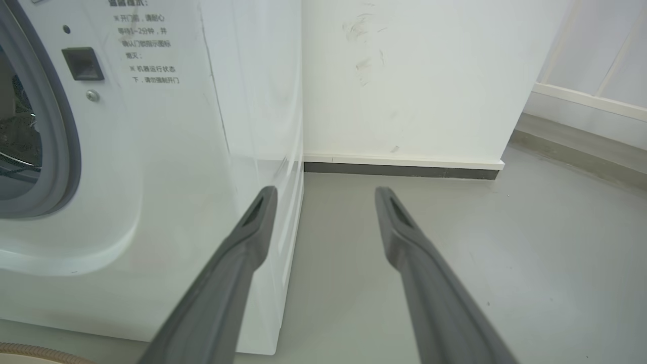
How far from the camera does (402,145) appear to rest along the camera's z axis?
2.739 ft

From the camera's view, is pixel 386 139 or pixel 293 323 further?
pixel 386 139

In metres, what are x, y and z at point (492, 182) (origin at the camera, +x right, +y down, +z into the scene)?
(0.617, 0.010, 0.892)

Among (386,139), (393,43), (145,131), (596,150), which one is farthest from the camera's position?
(596,150)

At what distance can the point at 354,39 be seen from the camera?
67.6cm

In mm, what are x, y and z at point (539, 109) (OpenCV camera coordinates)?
(1103, -356, 1227)

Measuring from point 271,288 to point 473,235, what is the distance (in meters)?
0.592

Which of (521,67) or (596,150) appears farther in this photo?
(596,150)

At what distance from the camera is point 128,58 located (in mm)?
145

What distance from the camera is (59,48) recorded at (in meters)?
0.161

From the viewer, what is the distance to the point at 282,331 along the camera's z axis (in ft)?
1.567

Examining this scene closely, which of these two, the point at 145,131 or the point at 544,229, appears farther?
the point at 544,229

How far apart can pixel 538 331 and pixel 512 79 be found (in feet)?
2.126

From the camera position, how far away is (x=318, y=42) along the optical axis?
686 millimetres

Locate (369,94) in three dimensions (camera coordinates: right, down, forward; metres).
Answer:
(0.142, -0.257, 0.753)

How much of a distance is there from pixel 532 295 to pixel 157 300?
0.732 metres

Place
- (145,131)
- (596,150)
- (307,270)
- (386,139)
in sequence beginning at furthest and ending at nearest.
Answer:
(596,150) → (386,139) → (307,270) → (145,131)

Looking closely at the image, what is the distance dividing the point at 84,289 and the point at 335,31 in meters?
0.741

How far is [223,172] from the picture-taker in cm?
19.3

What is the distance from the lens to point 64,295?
336 mm

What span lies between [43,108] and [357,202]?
0.702 metres

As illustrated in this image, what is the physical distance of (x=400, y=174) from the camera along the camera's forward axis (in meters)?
0.898

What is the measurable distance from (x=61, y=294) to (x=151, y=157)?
336 mm
